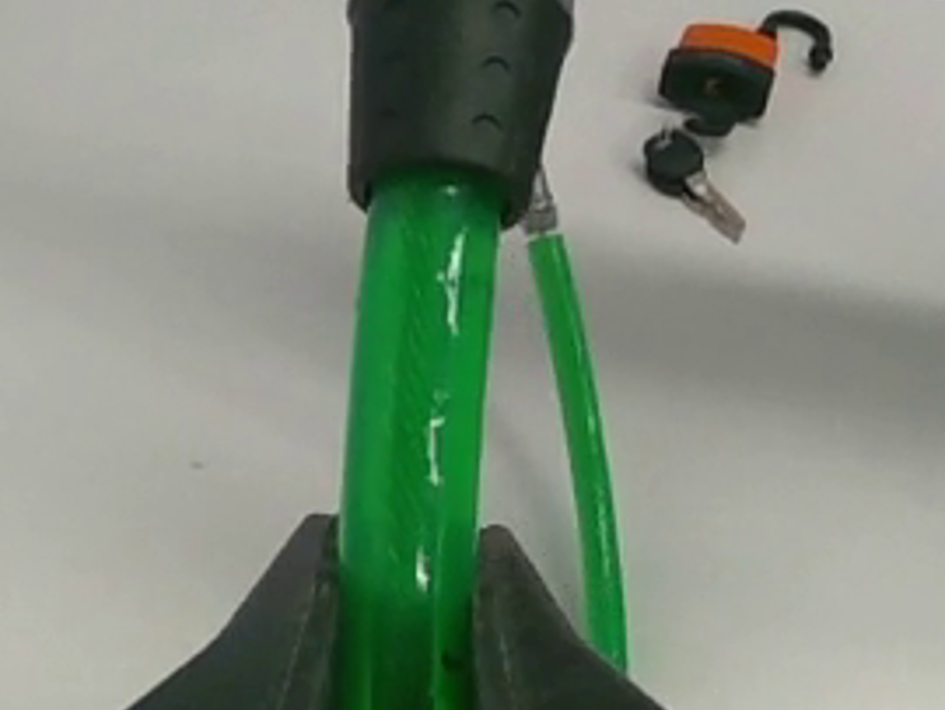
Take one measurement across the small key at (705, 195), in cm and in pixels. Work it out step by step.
Actual size: about 5.4 cm
Endpoints: (650, 140), (741, 232)
Size in the image = sqrt((741 - 650)^2 + (232 - 140)^2) = 129 px
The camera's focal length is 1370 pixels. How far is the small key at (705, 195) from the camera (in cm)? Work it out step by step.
Depth = focal length * actual size / size in the image = 1370 * 5.4 / 129 = 57.3 cm
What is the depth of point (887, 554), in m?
0.43
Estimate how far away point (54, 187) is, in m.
0.56
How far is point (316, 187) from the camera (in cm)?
55.5
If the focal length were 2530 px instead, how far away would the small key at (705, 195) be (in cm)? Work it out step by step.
Depth = focal length * actual size / size in the image = 2530 * 5.4 / 129 = 105.9 cm
